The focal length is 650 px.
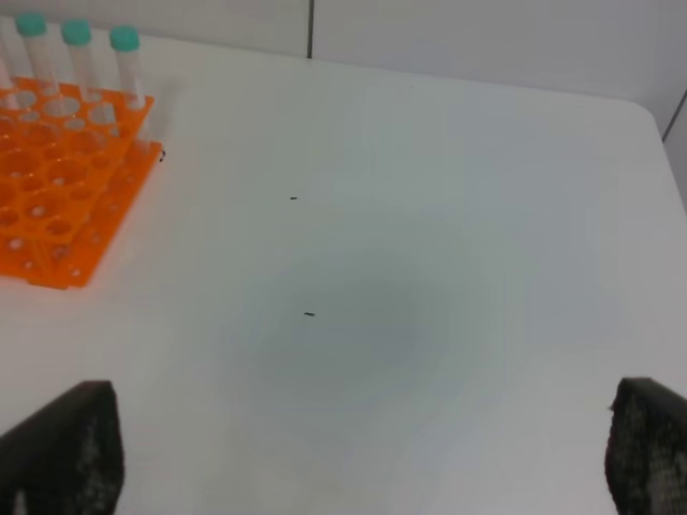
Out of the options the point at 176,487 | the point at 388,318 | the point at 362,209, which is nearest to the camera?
the point at 176,487

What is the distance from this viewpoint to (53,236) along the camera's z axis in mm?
441

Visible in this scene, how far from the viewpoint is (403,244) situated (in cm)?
53.4

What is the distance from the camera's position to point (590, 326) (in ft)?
1.614

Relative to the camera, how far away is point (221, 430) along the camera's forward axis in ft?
1.345

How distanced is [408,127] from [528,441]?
1.102ft

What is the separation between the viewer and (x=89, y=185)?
476 mm

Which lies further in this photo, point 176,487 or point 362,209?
point 362,209

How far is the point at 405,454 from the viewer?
1.345ft

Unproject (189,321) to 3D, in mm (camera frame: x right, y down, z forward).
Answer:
(-111, 45, 464)

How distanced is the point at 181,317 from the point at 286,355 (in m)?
0.081

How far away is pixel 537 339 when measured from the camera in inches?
18.87

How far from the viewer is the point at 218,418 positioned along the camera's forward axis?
41.5cm

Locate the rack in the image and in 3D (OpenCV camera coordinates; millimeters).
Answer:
[64,182], at (-207, -56, 486)

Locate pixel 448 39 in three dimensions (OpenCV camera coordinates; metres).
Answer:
(0.106, -0.227, 0.681)

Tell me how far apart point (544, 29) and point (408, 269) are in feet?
1.043

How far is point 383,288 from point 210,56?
0.354 metres

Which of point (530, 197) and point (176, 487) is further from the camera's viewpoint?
point (530, 197)
